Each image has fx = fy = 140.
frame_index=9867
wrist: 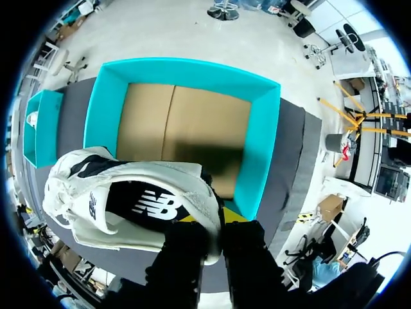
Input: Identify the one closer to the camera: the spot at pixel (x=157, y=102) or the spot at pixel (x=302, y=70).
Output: the spot at pixel (x=157, y=102)
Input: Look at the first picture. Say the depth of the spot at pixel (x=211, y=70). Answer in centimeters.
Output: roughly 21 cm
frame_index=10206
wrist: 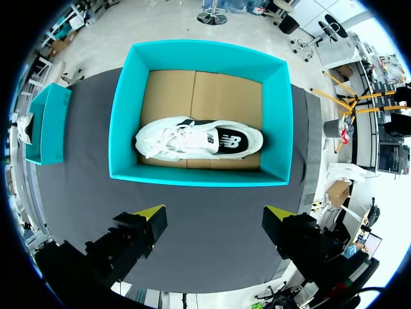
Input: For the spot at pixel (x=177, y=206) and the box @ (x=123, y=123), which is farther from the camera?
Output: the spot at pixel (x=177, y=206)
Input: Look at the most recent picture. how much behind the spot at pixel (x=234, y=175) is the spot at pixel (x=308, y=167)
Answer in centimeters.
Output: roughly 12 cm
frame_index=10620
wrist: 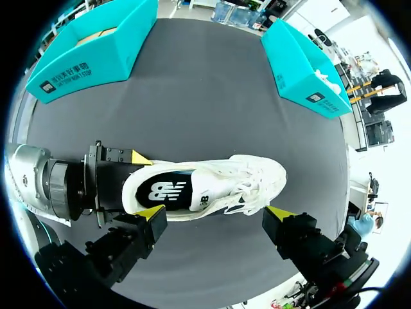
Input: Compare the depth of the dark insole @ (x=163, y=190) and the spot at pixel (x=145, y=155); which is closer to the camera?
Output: the dark insole @ (x=163, y=190)
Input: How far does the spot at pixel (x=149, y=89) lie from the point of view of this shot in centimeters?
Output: roughly 23 cm
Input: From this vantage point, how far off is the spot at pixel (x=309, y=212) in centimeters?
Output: roughly 34 cm
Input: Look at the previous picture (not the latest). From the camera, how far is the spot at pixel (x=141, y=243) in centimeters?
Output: roughly 6 cm
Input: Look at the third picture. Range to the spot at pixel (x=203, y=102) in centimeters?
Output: roughly 26 cm
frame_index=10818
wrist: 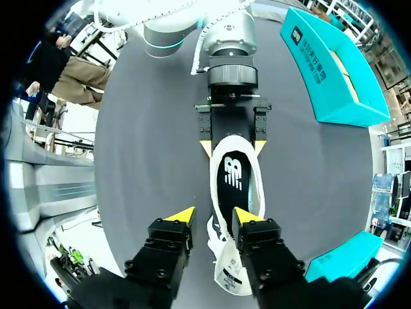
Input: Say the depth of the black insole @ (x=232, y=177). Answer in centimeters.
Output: roughly 23 cm
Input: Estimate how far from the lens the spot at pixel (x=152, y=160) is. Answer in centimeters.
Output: roughly 28 cm
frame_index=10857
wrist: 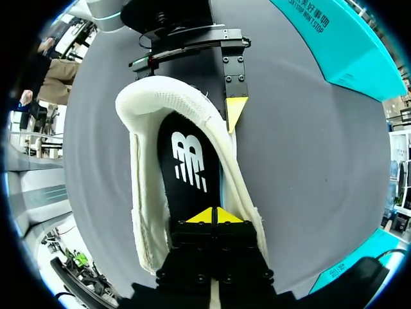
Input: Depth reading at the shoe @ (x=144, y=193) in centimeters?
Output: roughly 9 cm
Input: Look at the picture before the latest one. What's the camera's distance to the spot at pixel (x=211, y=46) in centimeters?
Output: roughly 16 cm
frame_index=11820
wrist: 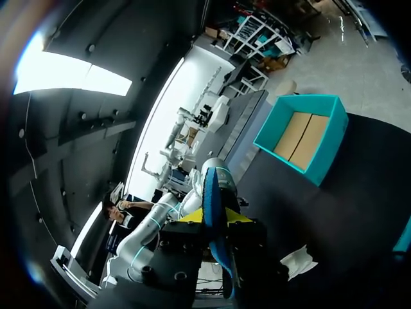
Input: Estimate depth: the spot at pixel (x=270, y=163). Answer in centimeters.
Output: roughly 69 cm
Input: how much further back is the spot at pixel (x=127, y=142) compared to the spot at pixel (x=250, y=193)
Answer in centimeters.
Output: roughly 357 cm
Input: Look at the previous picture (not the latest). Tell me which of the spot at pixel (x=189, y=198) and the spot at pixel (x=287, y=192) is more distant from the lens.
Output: the spot at pixel (x=287, y=192)
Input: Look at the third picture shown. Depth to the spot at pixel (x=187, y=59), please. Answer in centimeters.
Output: roughly 26 cm
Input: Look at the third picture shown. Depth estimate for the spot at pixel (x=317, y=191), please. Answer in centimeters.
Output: roughly 36 cm
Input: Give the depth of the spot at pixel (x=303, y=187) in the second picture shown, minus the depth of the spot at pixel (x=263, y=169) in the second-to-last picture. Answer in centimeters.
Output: 28 cm
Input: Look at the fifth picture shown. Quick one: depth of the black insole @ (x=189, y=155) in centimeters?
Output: roughly 12 cm
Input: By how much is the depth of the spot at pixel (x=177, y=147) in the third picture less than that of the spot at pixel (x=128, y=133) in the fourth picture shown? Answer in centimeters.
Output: 5 cm
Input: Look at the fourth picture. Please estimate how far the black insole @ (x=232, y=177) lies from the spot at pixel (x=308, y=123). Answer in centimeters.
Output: roughly 23 cm
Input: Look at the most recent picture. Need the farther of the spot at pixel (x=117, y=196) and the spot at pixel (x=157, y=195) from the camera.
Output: the spot at pixel (x=157, y=195)
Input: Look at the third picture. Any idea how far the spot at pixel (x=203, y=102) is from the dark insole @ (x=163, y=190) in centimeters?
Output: roughly 19 cm
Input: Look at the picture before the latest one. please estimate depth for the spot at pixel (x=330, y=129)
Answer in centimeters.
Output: roughly 15 cm
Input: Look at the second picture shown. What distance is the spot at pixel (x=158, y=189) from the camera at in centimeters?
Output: roughly 35 cm
